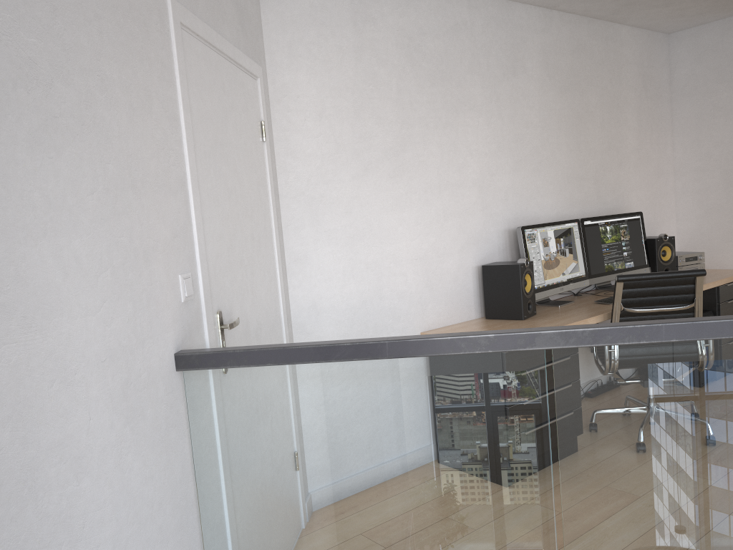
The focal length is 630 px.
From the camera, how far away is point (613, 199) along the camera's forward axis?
4786 millimetres

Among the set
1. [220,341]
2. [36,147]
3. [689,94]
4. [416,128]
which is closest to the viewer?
[36,147]

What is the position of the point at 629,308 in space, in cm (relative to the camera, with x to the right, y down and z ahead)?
(147, 19, 354)

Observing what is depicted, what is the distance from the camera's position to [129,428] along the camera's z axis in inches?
58.5

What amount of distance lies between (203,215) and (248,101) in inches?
31.3

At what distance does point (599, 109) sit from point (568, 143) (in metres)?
0.49

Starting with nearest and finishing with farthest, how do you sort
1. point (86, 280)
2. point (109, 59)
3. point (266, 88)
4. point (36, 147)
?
point (36, 147) < point (86, 280) < point (109, 59) < point (266, 88)

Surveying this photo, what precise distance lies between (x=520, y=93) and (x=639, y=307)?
61.1 inches

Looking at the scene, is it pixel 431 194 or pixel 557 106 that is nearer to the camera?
pixel 431 194

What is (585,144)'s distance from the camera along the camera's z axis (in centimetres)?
454

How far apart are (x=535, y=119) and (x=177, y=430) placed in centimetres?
329

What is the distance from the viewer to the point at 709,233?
5189mm

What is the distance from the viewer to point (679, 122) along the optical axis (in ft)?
17.3

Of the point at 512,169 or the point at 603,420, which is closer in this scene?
the point at 603,420

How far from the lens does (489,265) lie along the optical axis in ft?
12.3

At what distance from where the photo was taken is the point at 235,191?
238 cm

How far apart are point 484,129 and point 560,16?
116 cm

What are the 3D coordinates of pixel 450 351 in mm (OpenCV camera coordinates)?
(220, 199, 1660)

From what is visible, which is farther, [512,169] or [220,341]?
[512,169]

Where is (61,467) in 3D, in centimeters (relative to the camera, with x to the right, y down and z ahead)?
(-59, 37, 122)

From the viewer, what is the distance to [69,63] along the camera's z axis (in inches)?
53.2

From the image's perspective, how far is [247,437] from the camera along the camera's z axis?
1774 mm

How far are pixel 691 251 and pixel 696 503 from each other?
13.8 ft
